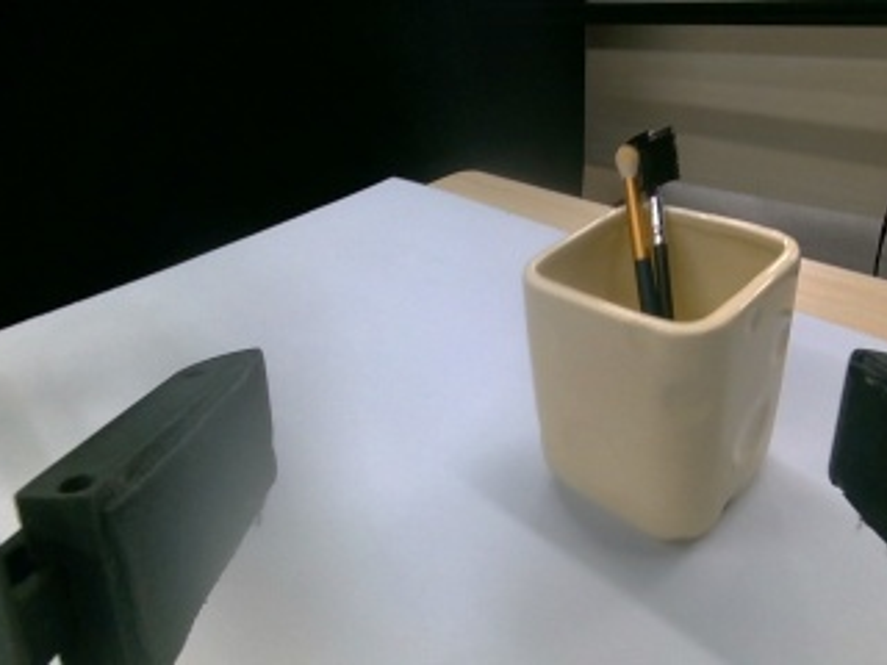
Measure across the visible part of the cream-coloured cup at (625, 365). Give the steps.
Real size ≈ 9.7 cm
Endpoints: (531, 349), (777, 392)
Size in pixels = √((777 − 531)² + (392 − 349)²) = 250 px
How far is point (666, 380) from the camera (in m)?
0.19
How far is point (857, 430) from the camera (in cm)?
8.7
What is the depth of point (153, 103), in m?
0.72
